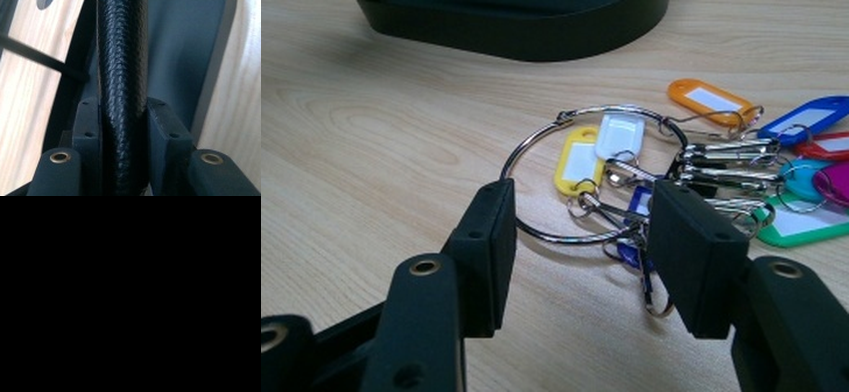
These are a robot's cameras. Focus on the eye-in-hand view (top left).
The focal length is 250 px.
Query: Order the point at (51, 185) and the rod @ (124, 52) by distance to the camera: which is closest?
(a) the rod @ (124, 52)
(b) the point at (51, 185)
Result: (b) the point at (51, 185)
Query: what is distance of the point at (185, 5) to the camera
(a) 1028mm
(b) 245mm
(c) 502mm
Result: (b) 245mm
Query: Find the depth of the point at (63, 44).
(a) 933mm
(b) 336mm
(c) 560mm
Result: (b) 336mm
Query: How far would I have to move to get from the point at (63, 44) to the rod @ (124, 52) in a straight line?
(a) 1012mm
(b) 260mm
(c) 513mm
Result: (b) 260mm
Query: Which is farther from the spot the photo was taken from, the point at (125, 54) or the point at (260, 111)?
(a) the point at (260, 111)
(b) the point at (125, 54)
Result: (a) the point at (260, 111)
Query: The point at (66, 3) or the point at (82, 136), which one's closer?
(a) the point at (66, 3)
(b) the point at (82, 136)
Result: (b) the point at (82, 136)
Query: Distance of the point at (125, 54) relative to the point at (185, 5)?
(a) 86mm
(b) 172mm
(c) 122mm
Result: (b) 172mm
